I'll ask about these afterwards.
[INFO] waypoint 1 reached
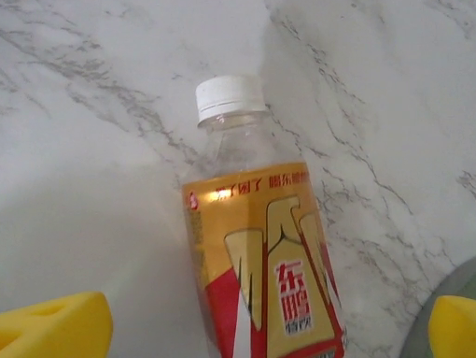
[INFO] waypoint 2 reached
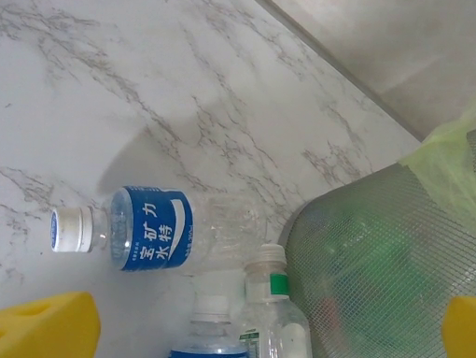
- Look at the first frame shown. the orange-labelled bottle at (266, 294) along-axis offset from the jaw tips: 36 millimetres
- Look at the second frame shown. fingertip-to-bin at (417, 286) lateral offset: Right by 101 millimetres
